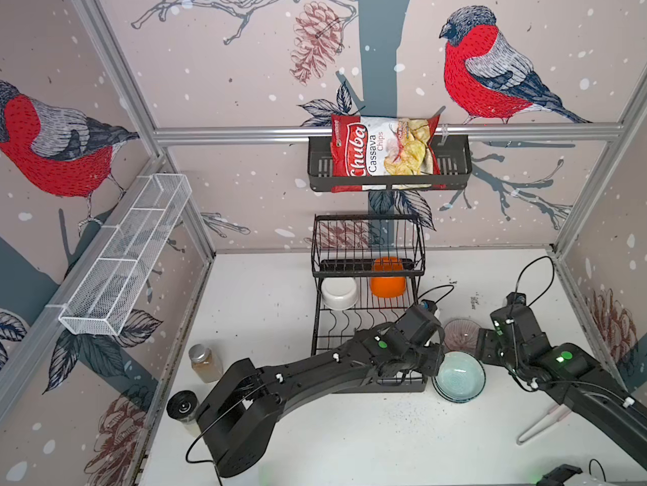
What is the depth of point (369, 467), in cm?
81.5
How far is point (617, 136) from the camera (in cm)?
93.7
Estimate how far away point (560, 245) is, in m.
1.240
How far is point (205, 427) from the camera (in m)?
0.474
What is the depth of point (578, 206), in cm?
112.9
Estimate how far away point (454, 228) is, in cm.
121.9
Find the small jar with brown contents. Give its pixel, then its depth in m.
(205, 363), 0.878 m
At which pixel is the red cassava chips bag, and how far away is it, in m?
(369, 153), 0.884 m
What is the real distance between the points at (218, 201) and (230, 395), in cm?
81.3
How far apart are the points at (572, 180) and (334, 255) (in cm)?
74.0
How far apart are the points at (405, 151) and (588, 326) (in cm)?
74.6
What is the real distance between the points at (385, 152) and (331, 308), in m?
0.446
